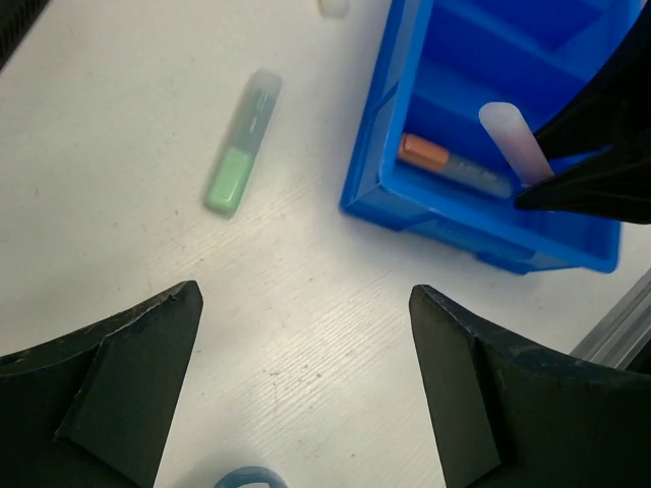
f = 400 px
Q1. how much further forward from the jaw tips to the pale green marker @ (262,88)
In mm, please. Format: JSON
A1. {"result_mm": 217}

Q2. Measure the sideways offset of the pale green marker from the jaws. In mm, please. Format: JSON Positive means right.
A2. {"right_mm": -40}

